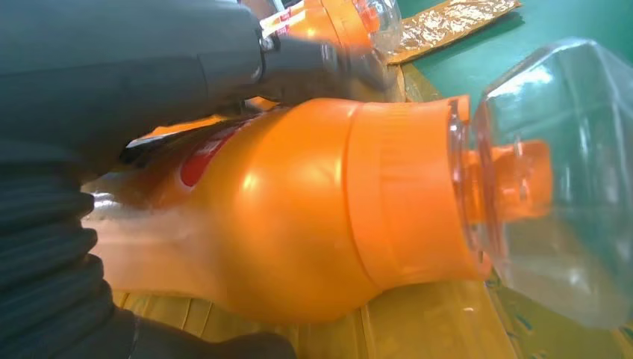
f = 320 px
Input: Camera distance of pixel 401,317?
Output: roughly 11.1 cm
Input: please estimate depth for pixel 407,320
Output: roughly 11.0 cm
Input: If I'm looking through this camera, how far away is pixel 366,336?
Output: roughly 11.1 cm
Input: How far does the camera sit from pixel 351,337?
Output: roughly 11.3 cm
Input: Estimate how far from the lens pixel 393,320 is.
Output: roughly 11.1 cm
